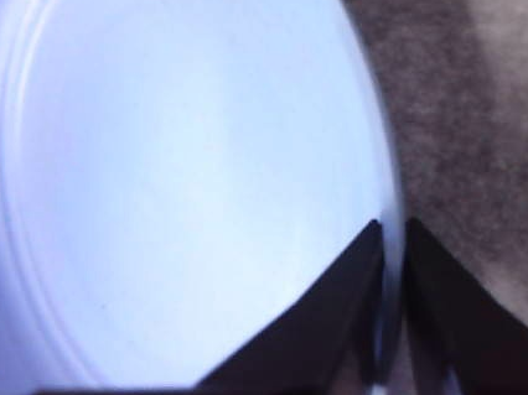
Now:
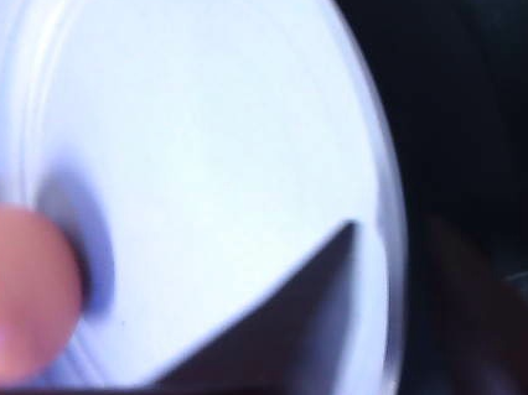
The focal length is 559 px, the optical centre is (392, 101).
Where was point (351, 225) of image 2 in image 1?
on the gripper
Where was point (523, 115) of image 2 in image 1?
out of view
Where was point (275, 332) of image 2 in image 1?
on the gripper
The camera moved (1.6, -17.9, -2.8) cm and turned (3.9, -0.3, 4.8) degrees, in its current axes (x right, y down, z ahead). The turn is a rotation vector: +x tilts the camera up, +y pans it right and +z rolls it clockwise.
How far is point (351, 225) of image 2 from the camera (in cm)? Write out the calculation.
Same point in image 1: it moves with the camera, so can't triangulate
Depth ≈ 12.0 cm
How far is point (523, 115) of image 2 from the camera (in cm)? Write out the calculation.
Same point in image 1: out of view, so can't triangulate
Depth ≈ 12.2 cm
